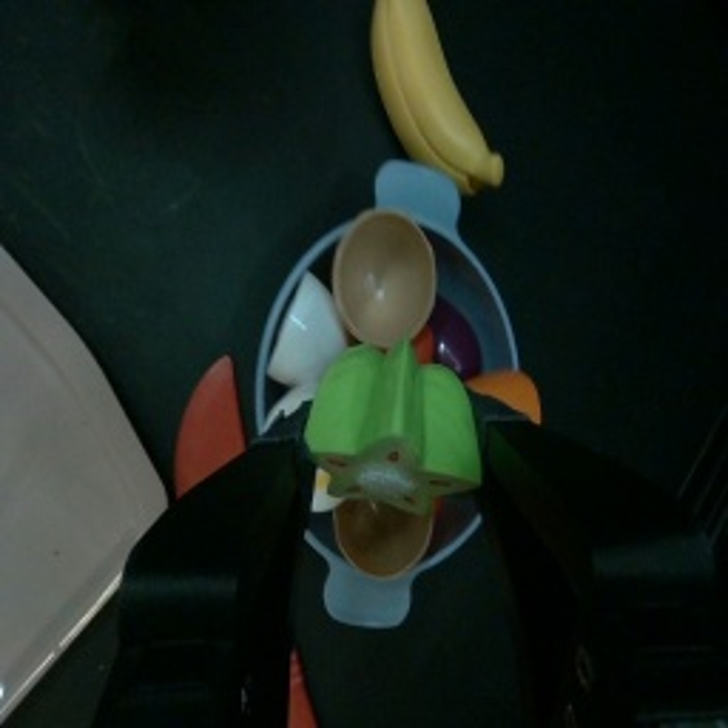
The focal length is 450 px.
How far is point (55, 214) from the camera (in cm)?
29.7
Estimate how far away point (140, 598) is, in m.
0.070
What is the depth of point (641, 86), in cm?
38.7
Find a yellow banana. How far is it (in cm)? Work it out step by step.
Position in the image: (430, 92)
Edge pixels: (388, 117), (454, 85)
Apparent size = sqrt((454 - 388)**2 + (117 - 85)**2) = 73 px
Real size ~ 5.0 cm
Depth = focal length * real size / apparent size = 450 * 5.0 / 73 = 30.8 cm
